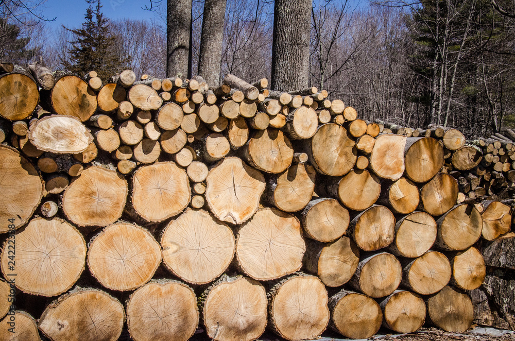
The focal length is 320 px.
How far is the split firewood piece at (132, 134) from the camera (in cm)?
250.4
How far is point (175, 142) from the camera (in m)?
2.652
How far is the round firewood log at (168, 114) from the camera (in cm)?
257.0
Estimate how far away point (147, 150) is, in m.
2.586
